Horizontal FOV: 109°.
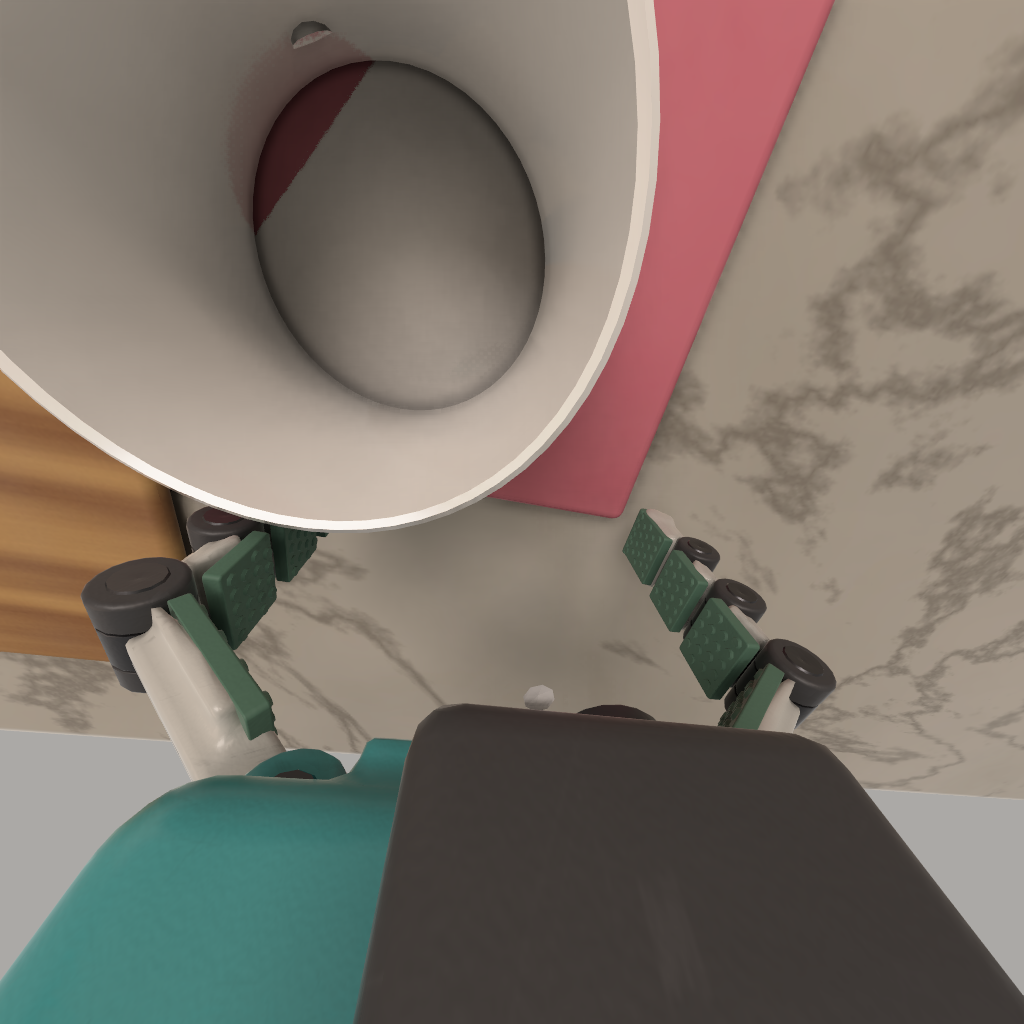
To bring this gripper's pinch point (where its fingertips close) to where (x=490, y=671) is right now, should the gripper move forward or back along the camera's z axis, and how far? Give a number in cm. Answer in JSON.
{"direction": "forward", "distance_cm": 9.6}

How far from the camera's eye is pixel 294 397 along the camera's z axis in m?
0.12

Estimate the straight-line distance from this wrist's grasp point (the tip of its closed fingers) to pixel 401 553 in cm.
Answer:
7.5

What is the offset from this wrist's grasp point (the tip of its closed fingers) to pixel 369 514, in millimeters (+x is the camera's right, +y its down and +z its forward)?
(-25, 3, -71)

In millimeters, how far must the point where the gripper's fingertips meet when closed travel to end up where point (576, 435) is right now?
48

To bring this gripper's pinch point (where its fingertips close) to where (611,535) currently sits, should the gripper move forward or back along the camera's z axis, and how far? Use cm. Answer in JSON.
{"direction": "forward", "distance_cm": 4.6}

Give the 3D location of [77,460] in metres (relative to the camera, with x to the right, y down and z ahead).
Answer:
(-0.181, -0.021, 0.151)

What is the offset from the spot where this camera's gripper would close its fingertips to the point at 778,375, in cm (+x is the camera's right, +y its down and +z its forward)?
(12.2, -5.8, 0.9)

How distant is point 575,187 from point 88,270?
103mm

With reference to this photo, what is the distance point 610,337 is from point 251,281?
0.13 m

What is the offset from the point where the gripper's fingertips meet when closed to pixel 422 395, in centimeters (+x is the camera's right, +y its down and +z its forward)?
(-3.2, -4.6, 0.1)

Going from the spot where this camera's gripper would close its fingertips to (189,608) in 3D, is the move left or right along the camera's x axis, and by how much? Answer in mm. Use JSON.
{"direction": "left", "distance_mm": 53}

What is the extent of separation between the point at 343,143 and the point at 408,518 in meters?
0.12

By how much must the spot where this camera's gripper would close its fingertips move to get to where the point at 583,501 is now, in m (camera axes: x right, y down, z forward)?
(0.041, -0.003, 0.029)

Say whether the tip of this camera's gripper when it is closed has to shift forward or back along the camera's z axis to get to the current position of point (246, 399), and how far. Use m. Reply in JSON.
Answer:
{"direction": "back", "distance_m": 0.049}

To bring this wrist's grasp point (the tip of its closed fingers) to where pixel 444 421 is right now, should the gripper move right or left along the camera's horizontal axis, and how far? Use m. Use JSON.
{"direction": "left", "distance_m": 0.019}

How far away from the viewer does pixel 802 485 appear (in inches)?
7.33

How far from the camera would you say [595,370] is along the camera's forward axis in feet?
0.21

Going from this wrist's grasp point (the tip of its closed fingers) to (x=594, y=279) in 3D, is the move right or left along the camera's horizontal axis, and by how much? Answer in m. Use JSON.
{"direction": "right", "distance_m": 0.022}

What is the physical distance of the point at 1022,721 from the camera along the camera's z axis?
30.6cm
